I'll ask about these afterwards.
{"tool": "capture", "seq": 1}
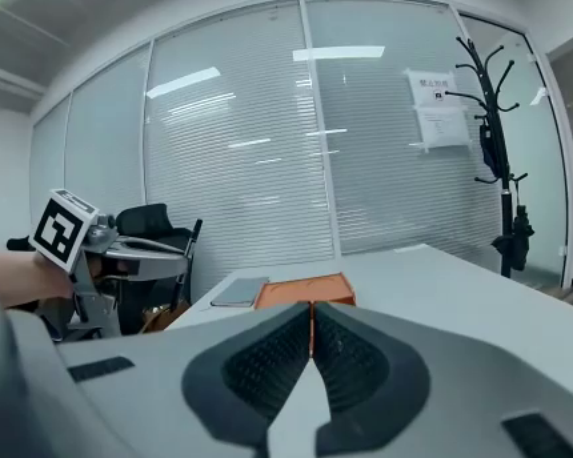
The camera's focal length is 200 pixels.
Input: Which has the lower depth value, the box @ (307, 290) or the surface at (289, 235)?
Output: Closer: the box @ (307, 290)
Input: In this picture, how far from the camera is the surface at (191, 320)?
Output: About 57.7 cm from the camera.
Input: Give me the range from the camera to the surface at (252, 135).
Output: 97.5 cm, roughly.
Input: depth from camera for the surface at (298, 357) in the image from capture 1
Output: Looks like 10.1 cm.
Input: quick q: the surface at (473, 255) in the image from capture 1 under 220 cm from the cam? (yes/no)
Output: yes
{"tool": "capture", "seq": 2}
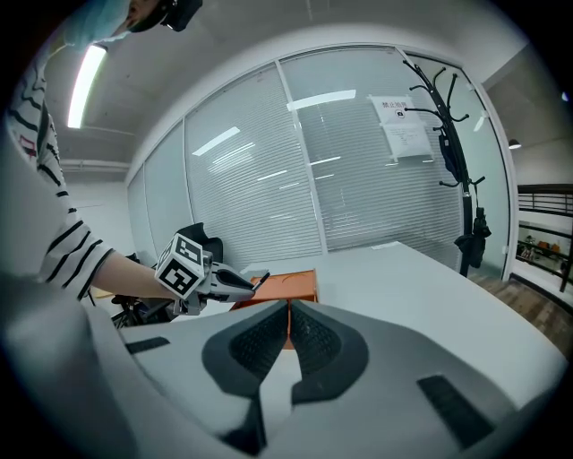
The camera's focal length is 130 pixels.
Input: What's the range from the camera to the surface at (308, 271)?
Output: Maybe 46.2 cm.
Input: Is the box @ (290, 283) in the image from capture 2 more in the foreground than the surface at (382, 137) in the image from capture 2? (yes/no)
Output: yes
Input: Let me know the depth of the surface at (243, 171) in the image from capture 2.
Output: I'd say 91.3 cm.
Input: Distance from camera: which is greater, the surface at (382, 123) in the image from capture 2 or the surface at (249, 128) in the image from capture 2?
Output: The surface at (249, 128) in the image from capture 2 is farther.
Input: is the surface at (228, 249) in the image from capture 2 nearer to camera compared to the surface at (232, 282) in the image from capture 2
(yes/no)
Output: no
